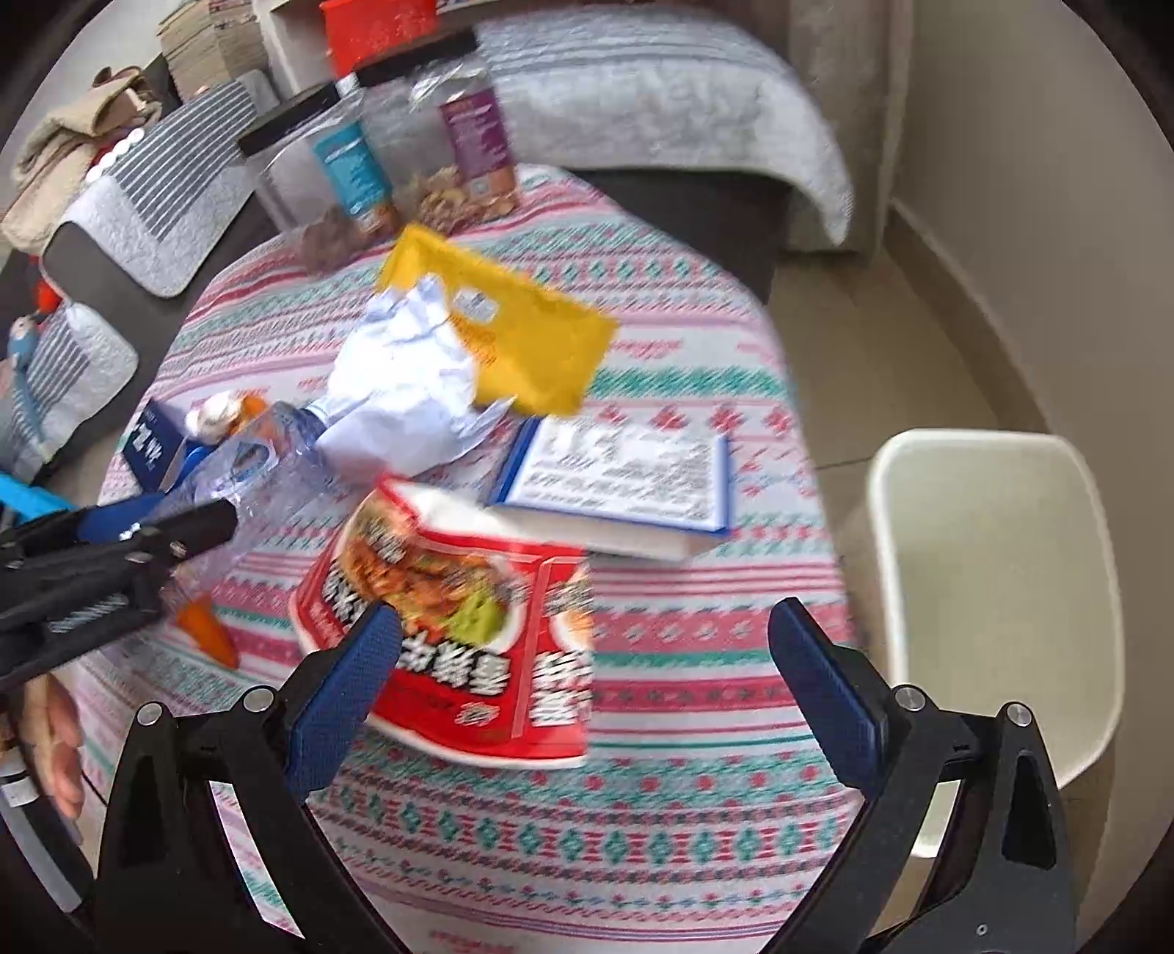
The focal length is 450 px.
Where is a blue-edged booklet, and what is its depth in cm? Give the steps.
Location: (605, 488)
Opposite edges: (498, 473), (731, 502)
Size in the image = sqrt((731 - 498)**2 + (502 - 473)**2) = 235 px
True size ~ 9.3 cm
Depth = focal length * true size / size in the image = 450 * 9.3 / 235 = 17.8 cm
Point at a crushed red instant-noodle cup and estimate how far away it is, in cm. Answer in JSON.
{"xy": [491, 680], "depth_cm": 14.0}
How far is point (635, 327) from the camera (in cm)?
24.4
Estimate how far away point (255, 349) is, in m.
0.28
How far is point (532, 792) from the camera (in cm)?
15.1
